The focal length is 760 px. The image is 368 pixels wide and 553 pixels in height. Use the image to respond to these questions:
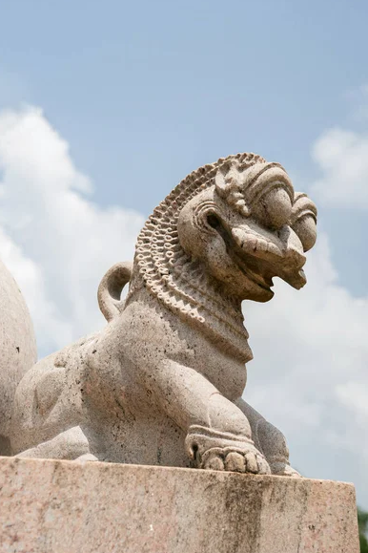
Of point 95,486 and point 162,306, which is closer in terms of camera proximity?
point 95,486

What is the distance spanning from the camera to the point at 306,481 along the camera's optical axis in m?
4.05

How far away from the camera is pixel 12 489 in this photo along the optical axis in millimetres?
3387

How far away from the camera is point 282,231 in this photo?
4477mm

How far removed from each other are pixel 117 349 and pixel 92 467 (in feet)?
2.92

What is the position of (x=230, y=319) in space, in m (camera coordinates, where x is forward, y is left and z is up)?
(4.40, -0.27, -0.25)

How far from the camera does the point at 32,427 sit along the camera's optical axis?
14.7ft

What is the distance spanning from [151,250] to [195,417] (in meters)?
1.12

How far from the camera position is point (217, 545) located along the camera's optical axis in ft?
12.1

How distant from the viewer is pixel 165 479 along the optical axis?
3657 millimetres

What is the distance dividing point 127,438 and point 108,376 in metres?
0.37

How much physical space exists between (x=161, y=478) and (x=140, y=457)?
57 cm

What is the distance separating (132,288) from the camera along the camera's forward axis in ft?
14.8

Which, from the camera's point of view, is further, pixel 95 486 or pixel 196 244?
pixel 196 244

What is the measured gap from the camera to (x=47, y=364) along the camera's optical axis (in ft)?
15.1

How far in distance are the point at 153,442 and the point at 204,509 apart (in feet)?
2.06

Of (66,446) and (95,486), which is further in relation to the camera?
(66,446)

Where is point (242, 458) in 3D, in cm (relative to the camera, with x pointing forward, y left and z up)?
(382, -30, -92)

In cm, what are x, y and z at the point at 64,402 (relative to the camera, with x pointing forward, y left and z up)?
(436, 69, -72)

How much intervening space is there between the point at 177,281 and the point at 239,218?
52cm

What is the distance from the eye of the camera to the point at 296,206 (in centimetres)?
464
